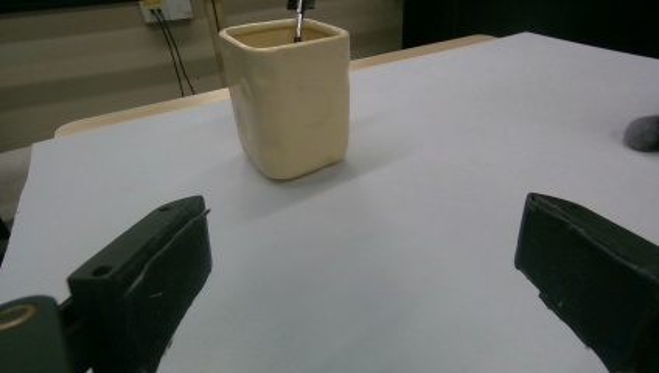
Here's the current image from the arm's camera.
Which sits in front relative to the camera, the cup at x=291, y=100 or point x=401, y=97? Weighing the cup at x=291, y=100 against point x=401, y=97 for camera distance, the nearer is the cup at x=291, y=100.
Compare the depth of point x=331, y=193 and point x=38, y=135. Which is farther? Seen from the camera, of point x=331, y=193 and point x=38, y=135 the further one is point x=38, y=135.
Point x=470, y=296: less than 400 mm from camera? yes
